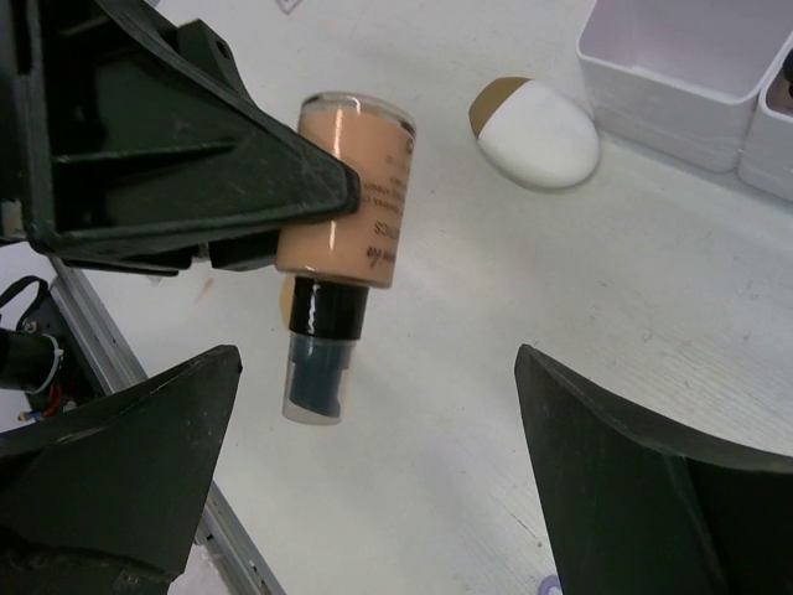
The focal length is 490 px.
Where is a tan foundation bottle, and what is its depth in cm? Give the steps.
Pixel: (342, 257)
Edges: (308, 423), (363, 95)
Size in the image = √((363 - 308)² + (423 - 95)²) = 333 px
Real size ≈ 9.6 cm
Distance = focal length × real size / size in the image = 490 × 9.6 / 333 = 14.1 cm
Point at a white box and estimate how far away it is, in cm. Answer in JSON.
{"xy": [675, 68], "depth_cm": 29.2}
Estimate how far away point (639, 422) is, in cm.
8.9
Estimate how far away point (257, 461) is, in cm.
38.1
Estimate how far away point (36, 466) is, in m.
0.067
